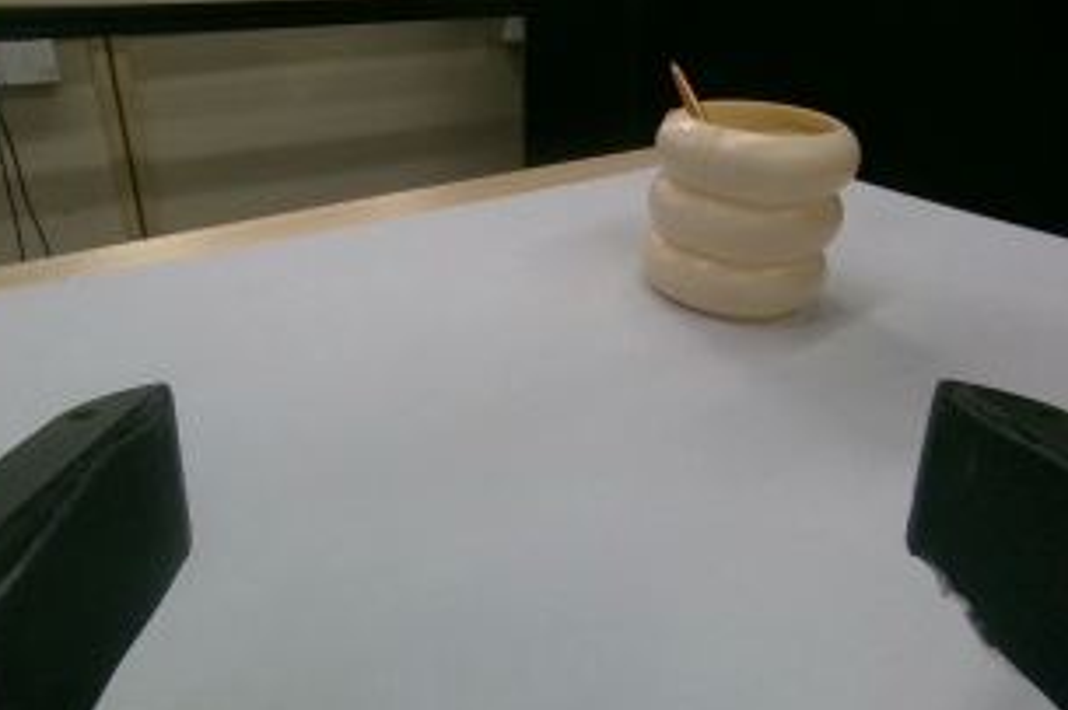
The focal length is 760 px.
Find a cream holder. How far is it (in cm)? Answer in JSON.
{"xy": [761, 162], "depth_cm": 36.5}
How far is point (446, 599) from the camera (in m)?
0.238
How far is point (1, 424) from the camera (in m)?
0.308
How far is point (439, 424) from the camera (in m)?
0.320
